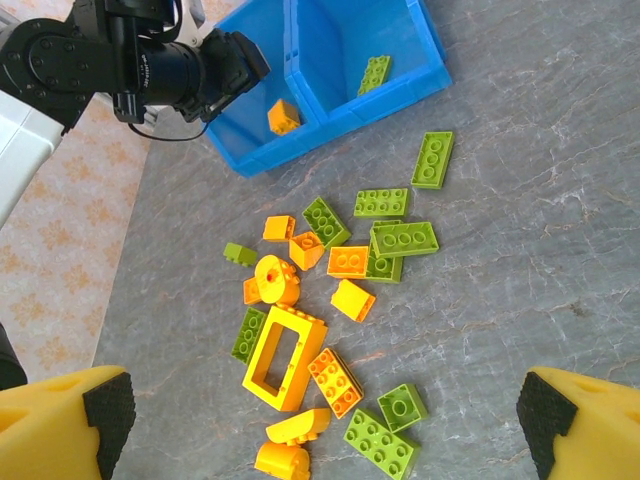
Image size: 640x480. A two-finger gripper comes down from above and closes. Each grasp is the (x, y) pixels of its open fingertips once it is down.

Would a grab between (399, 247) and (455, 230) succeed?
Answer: No

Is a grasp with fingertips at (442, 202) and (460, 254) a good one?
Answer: No

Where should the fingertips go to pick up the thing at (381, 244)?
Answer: [[401, 219], [413, 266]]

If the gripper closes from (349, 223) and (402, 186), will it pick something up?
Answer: No

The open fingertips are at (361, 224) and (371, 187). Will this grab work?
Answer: Yes

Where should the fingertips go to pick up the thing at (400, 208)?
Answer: [[378, 227], [386, 183]]

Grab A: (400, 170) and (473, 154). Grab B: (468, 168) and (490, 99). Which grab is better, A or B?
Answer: A

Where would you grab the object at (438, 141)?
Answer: [[412, 162], [459, 163]]

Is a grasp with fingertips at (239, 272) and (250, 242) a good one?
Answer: Yes

